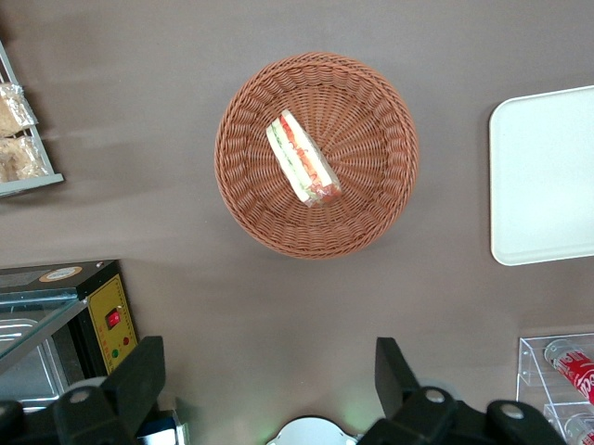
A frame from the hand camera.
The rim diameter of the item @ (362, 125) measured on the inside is 27.3cm.
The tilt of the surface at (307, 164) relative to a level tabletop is 39°.
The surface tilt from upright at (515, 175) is 90°.
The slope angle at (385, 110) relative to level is 65°.
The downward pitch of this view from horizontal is 75°.
